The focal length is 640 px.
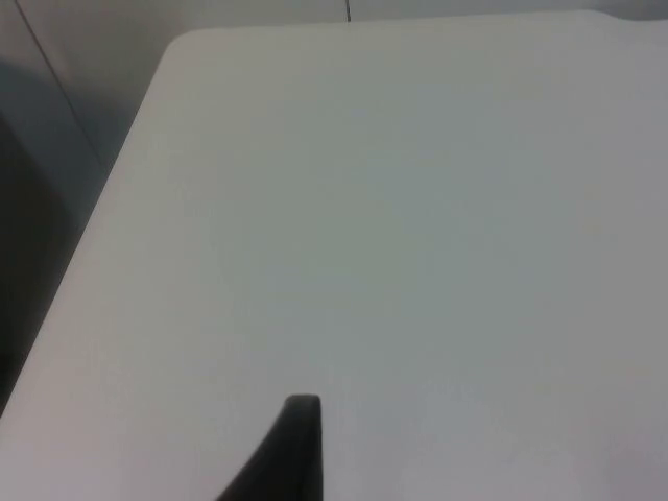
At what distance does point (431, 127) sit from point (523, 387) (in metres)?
0.279

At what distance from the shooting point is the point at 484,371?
43.7cm

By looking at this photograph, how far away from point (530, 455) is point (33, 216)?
0.841 metres

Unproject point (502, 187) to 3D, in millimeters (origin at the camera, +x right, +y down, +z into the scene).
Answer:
(140, -64, 548)

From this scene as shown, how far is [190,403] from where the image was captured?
439mm

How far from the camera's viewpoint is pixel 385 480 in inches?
15.52

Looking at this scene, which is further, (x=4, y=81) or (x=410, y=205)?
(x=4, y=81)

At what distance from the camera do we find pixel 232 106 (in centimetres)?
65.7

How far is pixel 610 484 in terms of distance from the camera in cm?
38.2

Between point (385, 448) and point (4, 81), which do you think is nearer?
point (385, 448)

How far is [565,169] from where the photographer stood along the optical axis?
55.3 centimetres

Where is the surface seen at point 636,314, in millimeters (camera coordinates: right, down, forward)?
(210, 37, 455)

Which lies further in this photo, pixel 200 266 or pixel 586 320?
pixel 200 266

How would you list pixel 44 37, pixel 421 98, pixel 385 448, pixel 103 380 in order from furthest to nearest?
1. pixel 44 37
2. pixel 421 98
3. pixel 103 380
4. pixel 385 448

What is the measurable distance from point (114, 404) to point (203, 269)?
0.411 ft

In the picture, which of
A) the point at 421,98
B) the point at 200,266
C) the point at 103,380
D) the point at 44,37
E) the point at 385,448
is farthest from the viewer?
the point at 44,37

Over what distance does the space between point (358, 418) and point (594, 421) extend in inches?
5.88

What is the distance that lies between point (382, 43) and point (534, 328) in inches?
15.47

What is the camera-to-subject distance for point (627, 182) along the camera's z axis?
53.7 centimetres

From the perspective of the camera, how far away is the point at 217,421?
42.8 cm

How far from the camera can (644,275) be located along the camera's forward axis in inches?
18.73

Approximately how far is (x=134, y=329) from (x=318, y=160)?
8.91 inches

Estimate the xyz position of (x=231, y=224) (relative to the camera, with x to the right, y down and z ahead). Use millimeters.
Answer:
(-91, -32, 546)
